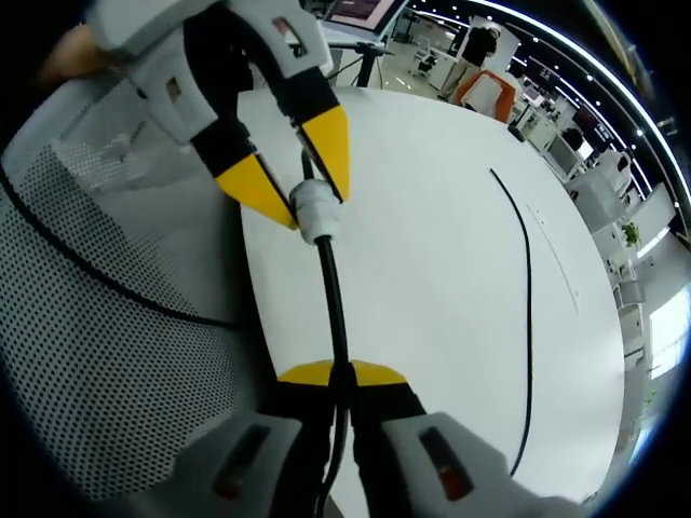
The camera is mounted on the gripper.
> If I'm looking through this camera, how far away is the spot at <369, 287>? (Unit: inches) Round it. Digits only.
9
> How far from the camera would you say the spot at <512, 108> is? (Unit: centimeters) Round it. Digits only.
160
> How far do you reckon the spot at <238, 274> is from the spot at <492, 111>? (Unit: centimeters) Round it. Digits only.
297
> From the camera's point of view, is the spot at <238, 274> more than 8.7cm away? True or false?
true
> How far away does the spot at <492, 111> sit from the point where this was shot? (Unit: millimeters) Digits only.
1797
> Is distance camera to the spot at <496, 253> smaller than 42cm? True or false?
true
